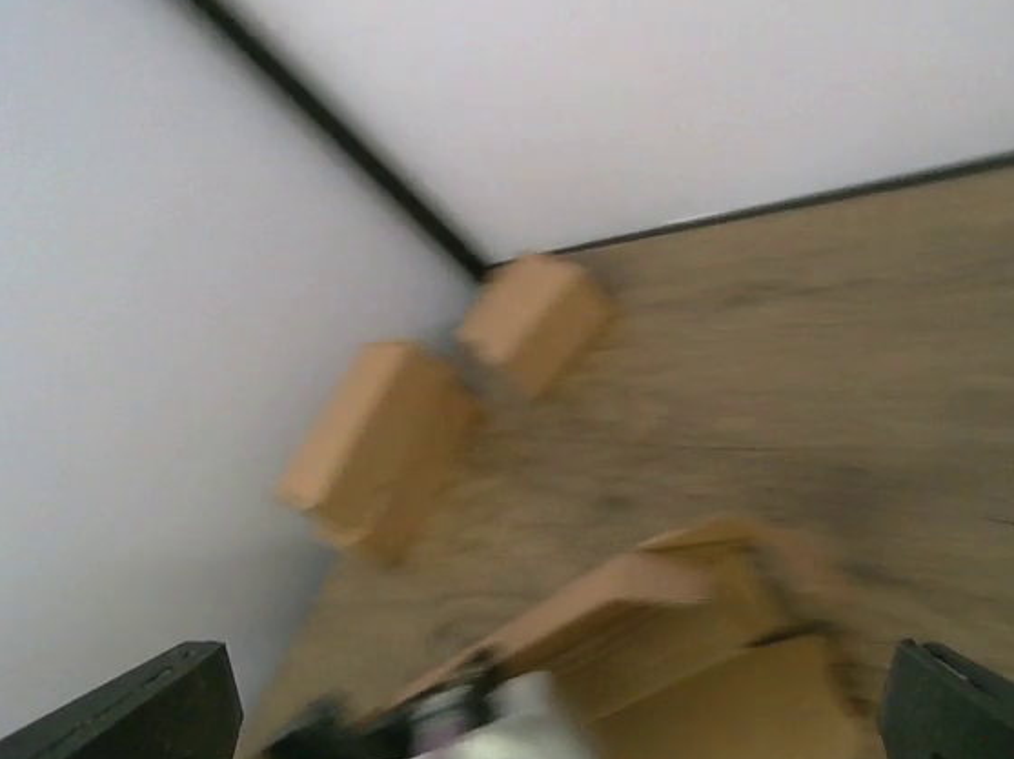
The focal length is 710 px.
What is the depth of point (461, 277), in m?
0.931
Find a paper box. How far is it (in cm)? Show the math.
Position in the image: (375, 457)
Edge pixels: (326, 540), (438, 361)
Size in the image = sqrt((438 - 326)**2 + (540 - 361)**2) = 211 px
True size ~ 19.7 cm
Distance from the camera = focal length * true size / size in the image = 710 * 19.7 / 211 = 66.3 cm
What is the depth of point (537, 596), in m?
0.529
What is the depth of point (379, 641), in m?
0.618
